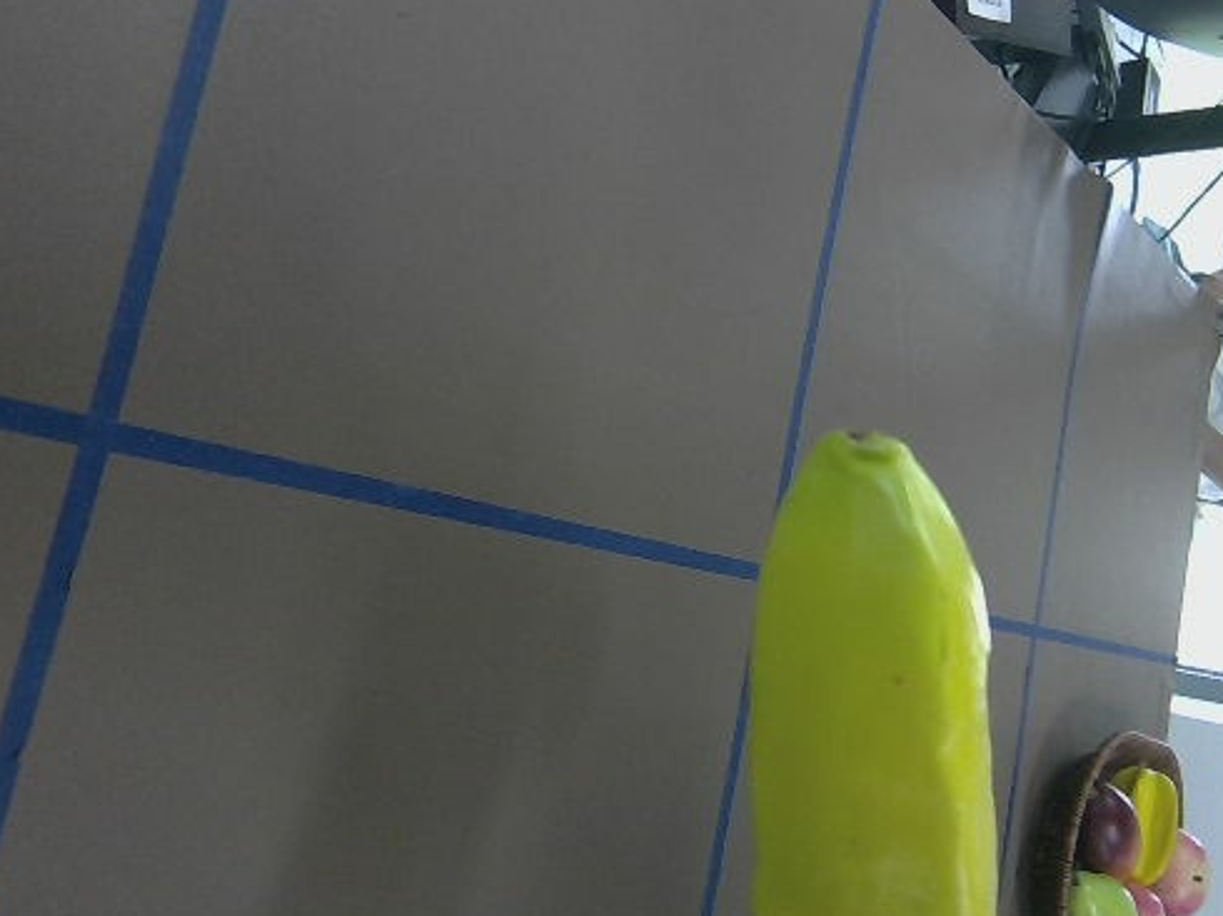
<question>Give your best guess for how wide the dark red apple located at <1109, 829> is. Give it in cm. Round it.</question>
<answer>5 cm</answer>
